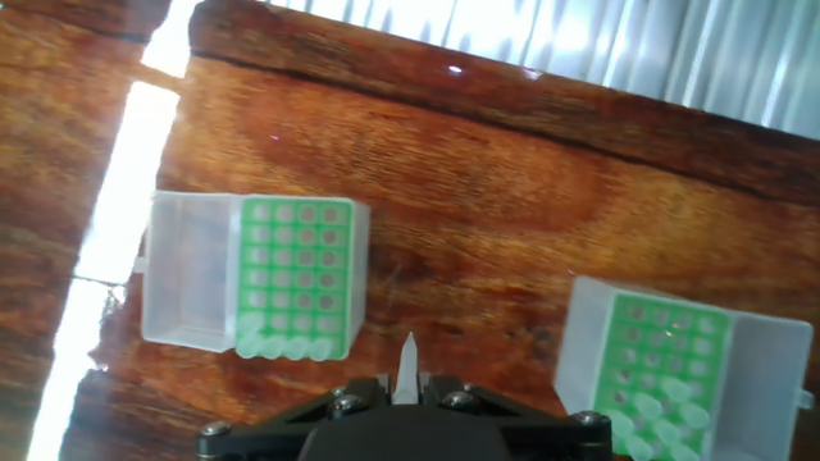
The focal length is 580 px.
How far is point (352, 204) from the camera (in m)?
0.444
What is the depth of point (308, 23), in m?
0.572
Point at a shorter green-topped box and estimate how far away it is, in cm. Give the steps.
Pixel: (258, 281)
Opposite edges: (251, 356), (257, 195)
Size in the image = sqrt((257 - 251)^2 + (356 - 195)^2) = 161 px
True size: about 12.3 cm
Depth = focal length * true size / size in the image = 580 * 12.3 / 161 = 44.3 cm
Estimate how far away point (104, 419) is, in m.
0.592
